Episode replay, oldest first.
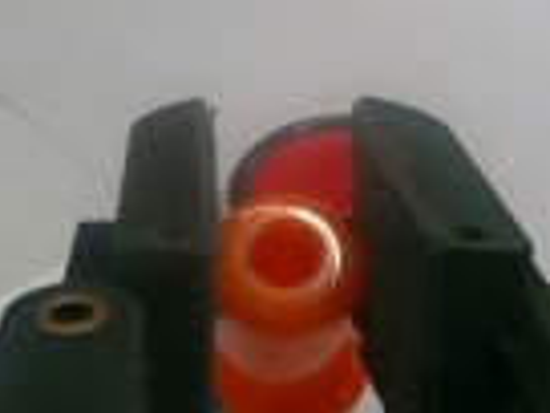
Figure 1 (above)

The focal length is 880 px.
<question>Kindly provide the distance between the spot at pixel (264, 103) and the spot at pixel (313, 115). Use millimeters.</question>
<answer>20</answer>
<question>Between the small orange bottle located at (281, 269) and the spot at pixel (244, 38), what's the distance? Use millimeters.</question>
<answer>278</answer>
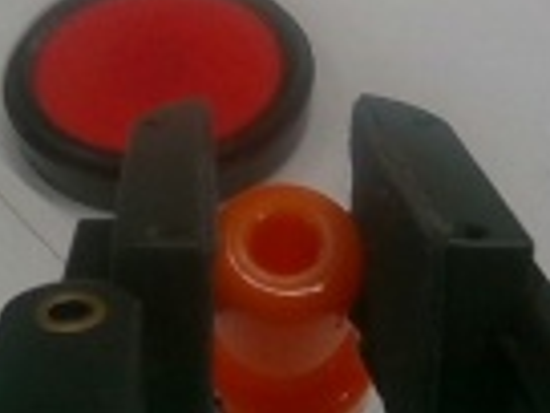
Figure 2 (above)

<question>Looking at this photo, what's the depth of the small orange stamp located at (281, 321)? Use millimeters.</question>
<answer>89</answer>
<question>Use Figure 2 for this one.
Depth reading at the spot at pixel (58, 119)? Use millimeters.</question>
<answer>183</answer>
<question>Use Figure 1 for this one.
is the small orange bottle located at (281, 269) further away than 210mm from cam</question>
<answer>Nope.</answer>
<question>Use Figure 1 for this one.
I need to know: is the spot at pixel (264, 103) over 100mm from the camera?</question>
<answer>Yep.</answer>
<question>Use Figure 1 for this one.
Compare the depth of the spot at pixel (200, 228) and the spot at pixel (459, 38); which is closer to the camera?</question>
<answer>spot at pixel (200, 228)</answer>
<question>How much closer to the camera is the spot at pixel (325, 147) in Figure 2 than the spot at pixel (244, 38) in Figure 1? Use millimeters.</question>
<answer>167</answer>
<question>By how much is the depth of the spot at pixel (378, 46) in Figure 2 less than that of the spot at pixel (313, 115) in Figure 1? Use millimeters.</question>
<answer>100</answer>
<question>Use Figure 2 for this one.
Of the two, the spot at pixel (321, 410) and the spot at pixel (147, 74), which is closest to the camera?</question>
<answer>spot at pixel (321, 410)</answer>
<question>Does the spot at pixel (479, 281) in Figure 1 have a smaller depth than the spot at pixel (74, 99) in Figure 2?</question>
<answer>Yep.</answer>
